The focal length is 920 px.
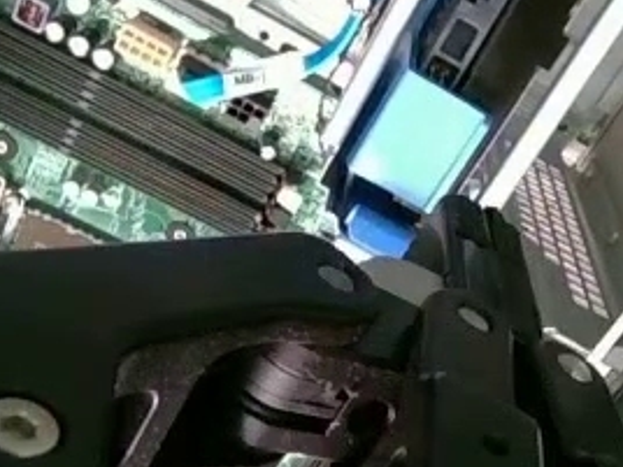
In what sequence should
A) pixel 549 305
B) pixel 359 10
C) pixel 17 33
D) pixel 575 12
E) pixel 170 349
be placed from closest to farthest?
pixel 170 349, pixel 575 12, pixel 549 305, pixel 359 10, pixel 17 33

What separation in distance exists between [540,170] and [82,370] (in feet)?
0.878

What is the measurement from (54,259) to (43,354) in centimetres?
1.5

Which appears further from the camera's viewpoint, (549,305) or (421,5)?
(549,305)

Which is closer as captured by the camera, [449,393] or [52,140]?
[449,393]

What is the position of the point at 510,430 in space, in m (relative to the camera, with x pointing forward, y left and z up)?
(0.093, -0.021, -0.021)

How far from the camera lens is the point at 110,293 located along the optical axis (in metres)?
0.093

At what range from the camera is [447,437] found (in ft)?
0.288

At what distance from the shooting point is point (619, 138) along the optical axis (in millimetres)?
333

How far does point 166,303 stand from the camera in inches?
3.76

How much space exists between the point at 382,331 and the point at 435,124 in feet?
0.297

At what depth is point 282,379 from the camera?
0.110 meters

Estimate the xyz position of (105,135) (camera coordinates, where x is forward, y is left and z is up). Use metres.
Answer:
(0.356, 0.075, 0.035)

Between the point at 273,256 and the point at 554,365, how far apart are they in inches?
1.65

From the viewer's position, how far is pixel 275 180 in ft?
1.159

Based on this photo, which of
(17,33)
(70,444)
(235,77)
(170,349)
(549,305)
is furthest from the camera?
(17,33)

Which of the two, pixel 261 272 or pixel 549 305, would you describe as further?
pixel 549 305

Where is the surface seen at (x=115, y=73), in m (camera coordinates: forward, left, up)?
(0.349, 0.070, 0.057)

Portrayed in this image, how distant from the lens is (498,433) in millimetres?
92

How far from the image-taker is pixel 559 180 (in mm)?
327

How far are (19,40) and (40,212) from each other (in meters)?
0.069

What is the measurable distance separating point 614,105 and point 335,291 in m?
0.267

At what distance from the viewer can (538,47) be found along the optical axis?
7.61 inches
